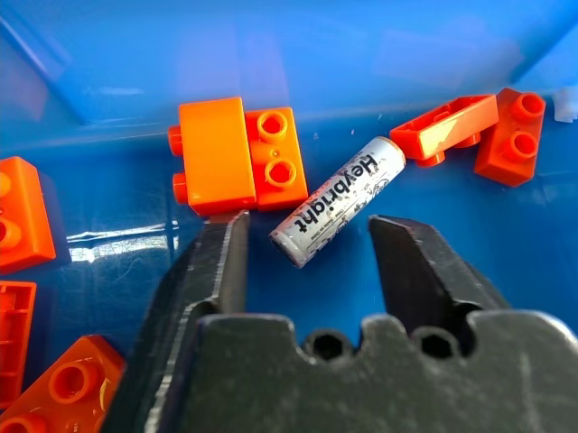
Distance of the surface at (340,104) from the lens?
The surface at (340,104) sits about 11.7 centimetres away.
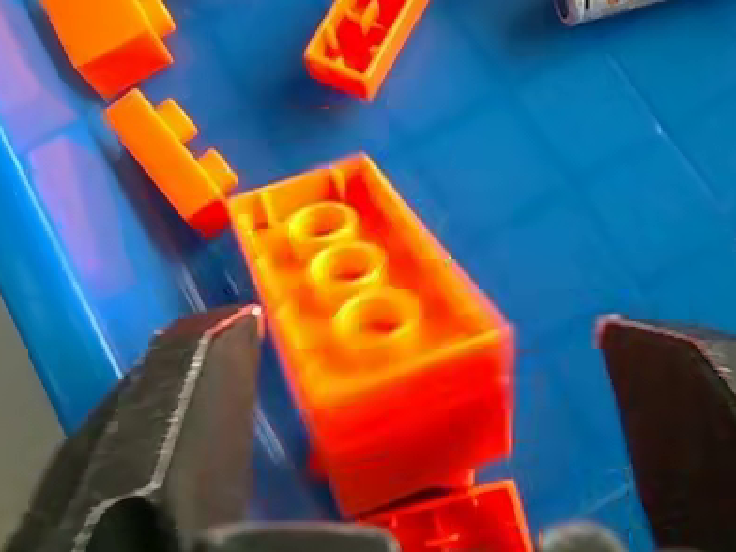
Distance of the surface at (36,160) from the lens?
The surface at (36,160) sits about 11.7 centimetres away.
